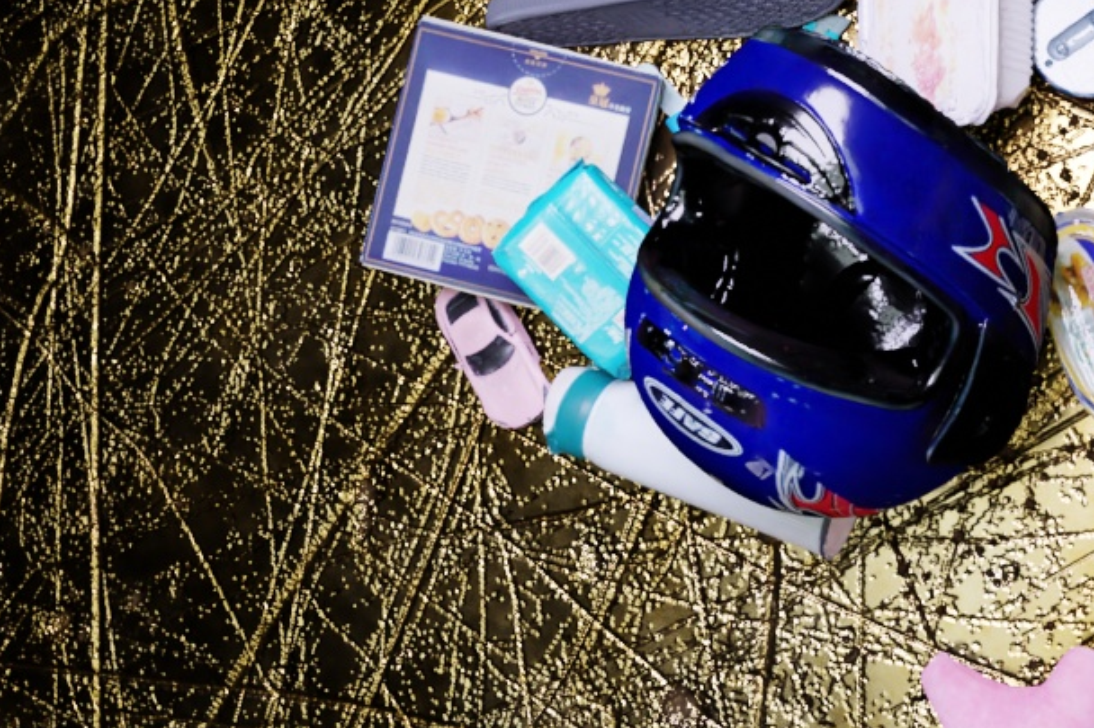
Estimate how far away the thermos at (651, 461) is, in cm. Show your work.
Edges: (545, 398), (854, 520)
Actual span across the view ≈ 22.6 cm
Span in pixels = √((854 − 545)² + (520 − 398)²) = 332 px
Focal length ≈ 1650 px
Depth = focal length × actual span ÷ span in pixels = 1650 × 22.6 ÷ 332 = 112.3 cm
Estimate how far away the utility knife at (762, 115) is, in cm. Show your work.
Edges: (840, 16), (840, 211)
Actual span across the view ≈ 13.7 cm
Span in pixels = 211 − 16 = 195 px
Depth = focal length × actual span ÷ span in pixels = 1650 × 13.7 ÷ 195 = 115.9 cm
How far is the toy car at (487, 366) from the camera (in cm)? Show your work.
Edges: (448, 287), (519, 429)
Actual span across the view ≈ 11.5 cm
Span in pixels = √((519 − 448)² + (429 − 287)²) = 159 px
Depth = focal length × actual span ÷ span in pixels = 1650 × 11.5 ÷ 159 = 119.3 cm
